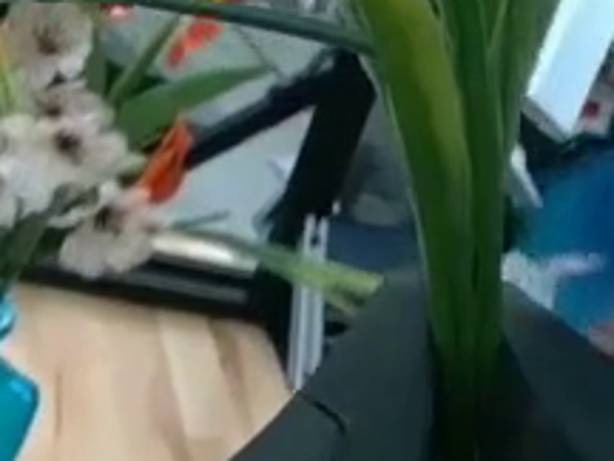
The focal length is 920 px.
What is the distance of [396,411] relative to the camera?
0.073m

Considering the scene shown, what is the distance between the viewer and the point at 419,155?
3.44 inches

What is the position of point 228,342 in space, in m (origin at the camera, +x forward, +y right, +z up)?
(0.850, -0.069, -0.100)

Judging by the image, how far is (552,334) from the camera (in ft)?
0.289

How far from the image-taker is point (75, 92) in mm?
309

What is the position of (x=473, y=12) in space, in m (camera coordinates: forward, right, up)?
(0.087, 0.016, 0.021)

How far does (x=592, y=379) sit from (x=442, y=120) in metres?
0.027

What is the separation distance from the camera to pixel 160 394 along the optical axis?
72.9cm

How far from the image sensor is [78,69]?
1.023ft

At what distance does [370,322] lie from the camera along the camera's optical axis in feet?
0.307

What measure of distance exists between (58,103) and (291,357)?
0.548 metres

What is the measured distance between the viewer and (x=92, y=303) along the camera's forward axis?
0.824m

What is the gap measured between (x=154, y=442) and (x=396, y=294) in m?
0.596

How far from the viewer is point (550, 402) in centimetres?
7.3

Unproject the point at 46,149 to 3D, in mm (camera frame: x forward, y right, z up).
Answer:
(290, -80, 26)

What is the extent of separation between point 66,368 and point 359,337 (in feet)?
2.173

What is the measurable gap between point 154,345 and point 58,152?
1.722 ft
